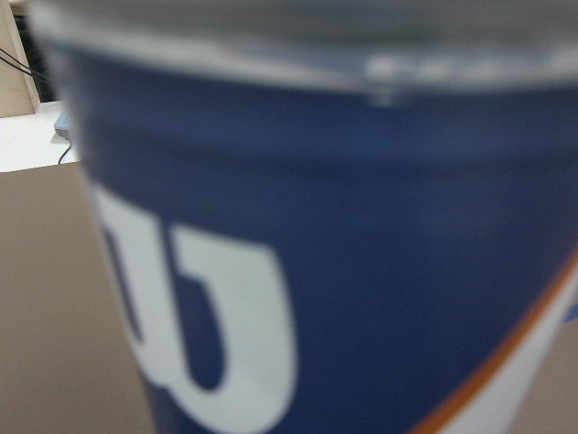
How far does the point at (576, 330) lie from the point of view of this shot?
Maybe 280 millimetres.
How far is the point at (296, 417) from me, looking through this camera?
Depth: 156 millimetres.
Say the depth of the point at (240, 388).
It's about 159 millimetres away.
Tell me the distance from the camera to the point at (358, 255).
It's roughly 164 millimetres from the lens.
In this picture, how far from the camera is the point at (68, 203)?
About 431 millimetres.
